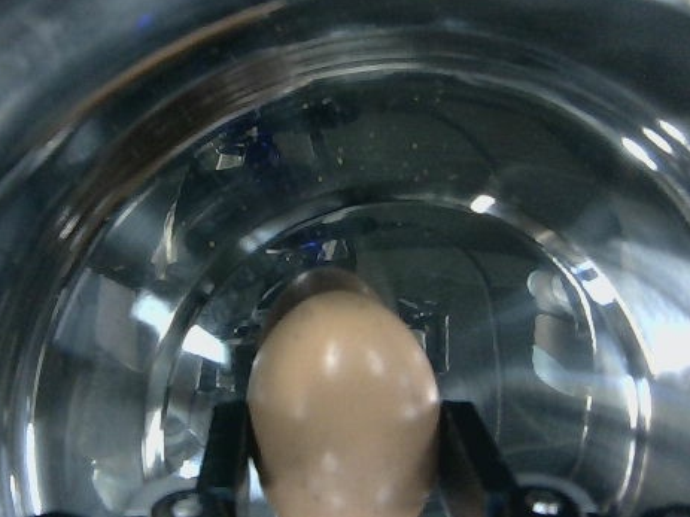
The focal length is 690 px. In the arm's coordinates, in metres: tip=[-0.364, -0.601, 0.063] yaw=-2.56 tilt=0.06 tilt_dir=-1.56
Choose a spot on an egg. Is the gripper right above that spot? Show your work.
Egg: pixel (340, 394)
Where the gripper would land: (343, 443)
Gap right in the image ~ -0.003 m
Gap up in the image ~ 0.019 m
Image right, in the arm's axes = (cos(yaw), sin(yaw)) = (cos(-2.56), sin(-2.56)) = (-0.836, -0.549)
Image up, in the arm's axes = (-sin(yaw), cos(yaw)) = (0.549, -0.836)
Move = gap right * image right + gap up * image up = -0.003 * (-0.836, -0.549) + 0.019 * (0.549, -0.836) = (0.013, -0.014) m
Goal = tip + move = (-0.364, -0.601) + (0.013, -0.014) = (-0.351, -0.615) m
Distance to move = sqrt(0.013**2 + (-0.014)**2) = 0.019 m
Lined up (within 0.02 m)? 0.019 < 0.02, so yes
